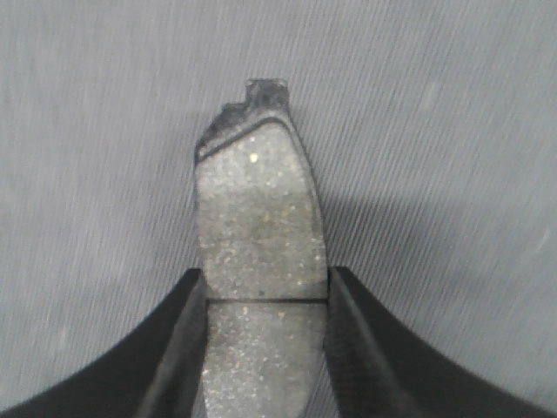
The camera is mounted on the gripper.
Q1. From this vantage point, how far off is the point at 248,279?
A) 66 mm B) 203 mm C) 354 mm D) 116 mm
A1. D

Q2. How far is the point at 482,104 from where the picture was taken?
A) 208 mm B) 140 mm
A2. B

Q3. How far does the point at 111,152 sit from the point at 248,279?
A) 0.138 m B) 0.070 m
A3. B

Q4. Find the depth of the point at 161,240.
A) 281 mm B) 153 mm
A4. B

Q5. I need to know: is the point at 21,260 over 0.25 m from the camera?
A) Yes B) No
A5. B

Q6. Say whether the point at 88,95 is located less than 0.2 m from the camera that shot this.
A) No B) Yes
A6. B

